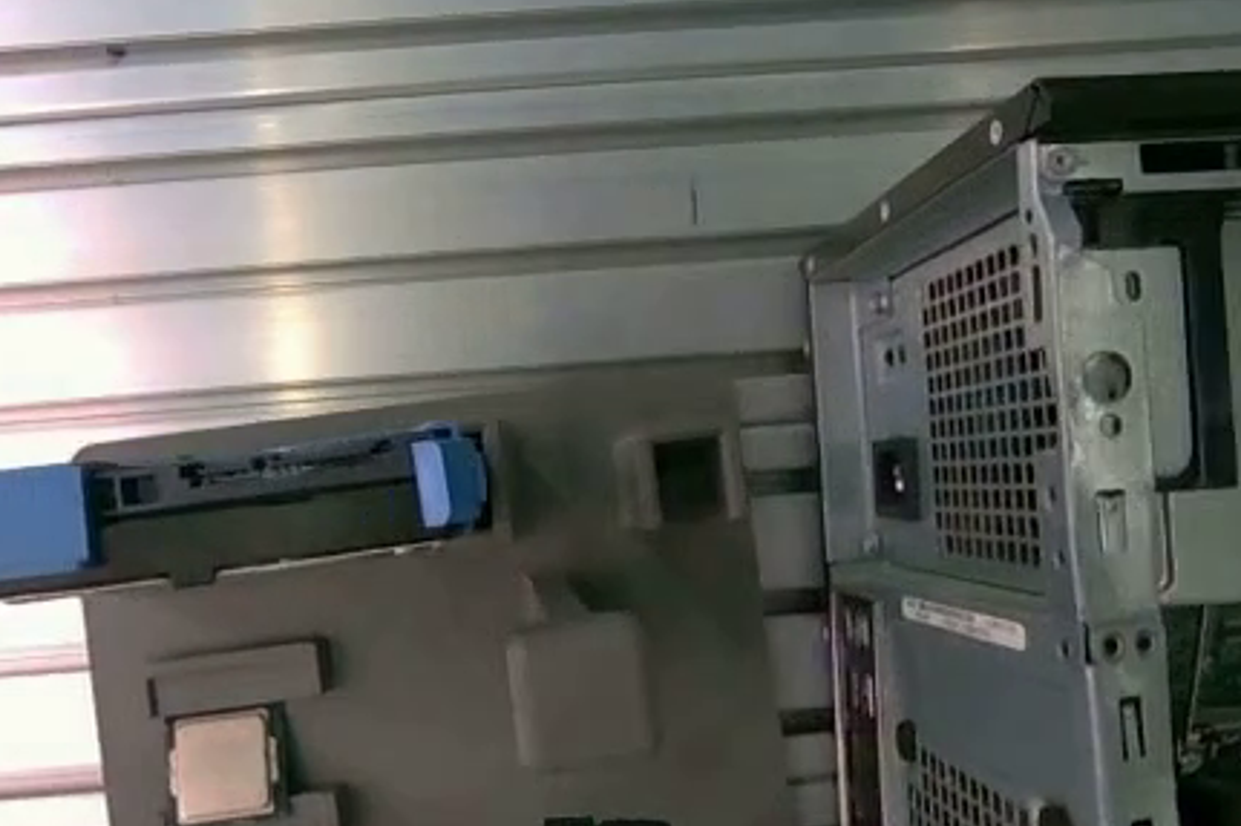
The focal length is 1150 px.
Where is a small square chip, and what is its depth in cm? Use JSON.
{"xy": [223, 769], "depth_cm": 35.6}
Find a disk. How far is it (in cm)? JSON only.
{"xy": [191, 516], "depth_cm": 22.2}
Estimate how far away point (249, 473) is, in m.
0.223
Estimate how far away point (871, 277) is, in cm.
35.1
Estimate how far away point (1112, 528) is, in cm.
20.9
